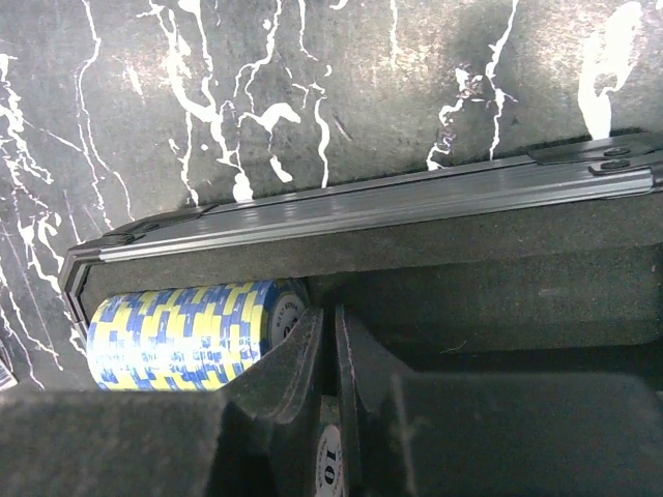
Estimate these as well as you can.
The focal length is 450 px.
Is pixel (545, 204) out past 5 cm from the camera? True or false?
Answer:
true
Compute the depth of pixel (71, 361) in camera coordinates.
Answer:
25.5 cm
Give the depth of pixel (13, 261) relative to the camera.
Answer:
23.9 cm
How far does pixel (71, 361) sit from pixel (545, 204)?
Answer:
26.1 cm
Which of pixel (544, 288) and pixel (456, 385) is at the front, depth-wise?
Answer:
pixel (456, 385)
